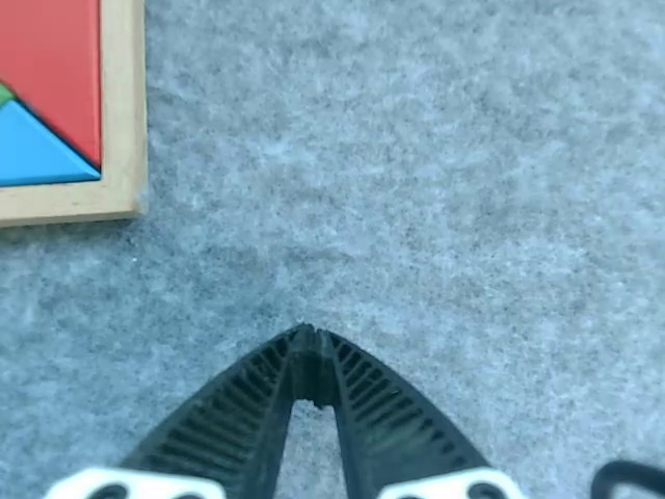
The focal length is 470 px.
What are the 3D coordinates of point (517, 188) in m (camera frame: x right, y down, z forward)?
(0.051, -0.018, 0.137)

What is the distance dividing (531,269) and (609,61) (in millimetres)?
69

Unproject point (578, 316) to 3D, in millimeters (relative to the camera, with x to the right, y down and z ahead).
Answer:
(66, 19, 132)

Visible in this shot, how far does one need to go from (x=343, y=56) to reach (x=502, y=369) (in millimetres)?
102

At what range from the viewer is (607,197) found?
13.7cm

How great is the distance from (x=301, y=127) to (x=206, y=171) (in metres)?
0.031

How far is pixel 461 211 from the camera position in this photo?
0.136 metres

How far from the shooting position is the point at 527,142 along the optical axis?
0.456ft

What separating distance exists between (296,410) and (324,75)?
3.83 inches

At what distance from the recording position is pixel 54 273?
131 mm

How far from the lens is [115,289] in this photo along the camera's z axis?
13.1 cm

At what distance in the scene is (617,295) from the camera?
0.133 metres

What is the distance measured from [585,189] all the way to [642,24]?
0.189 ft

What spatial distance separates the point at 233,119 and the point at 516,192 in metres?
0.086

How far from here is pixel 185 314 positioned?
5.12 inches

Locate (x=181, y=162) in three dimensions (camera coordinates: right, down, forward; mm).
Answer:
(-47, -25, 136)

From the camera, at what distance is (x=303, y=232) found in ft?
0.439

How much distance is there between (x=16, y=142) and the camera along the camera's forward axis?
0.419 ft
